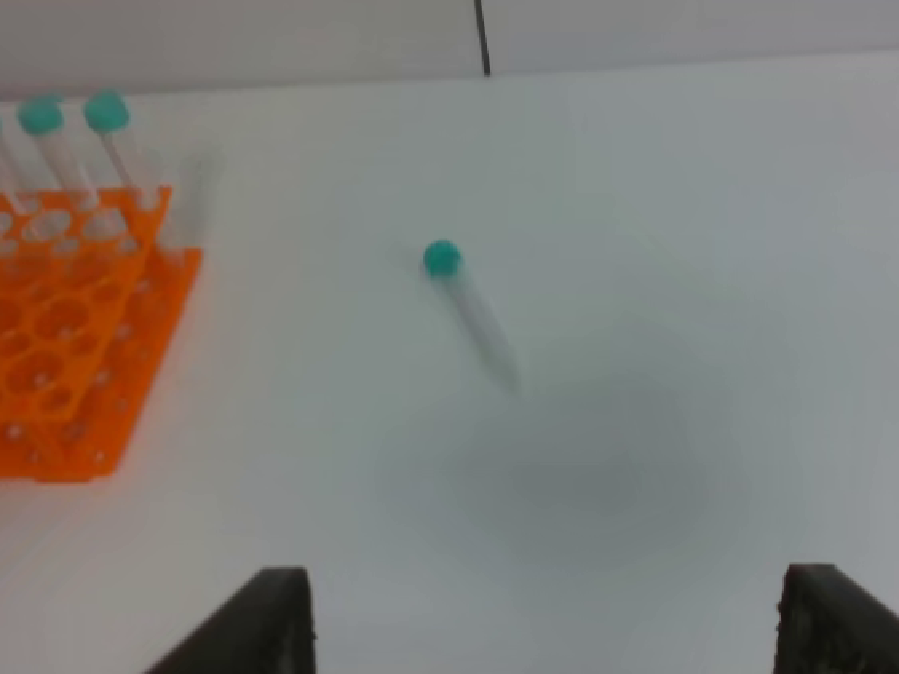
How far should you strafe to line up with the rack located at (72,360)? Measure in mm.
Estimate: 204 mm left.
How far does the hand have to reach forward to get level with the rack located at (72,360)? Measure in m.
0.347 m from the fingertips.
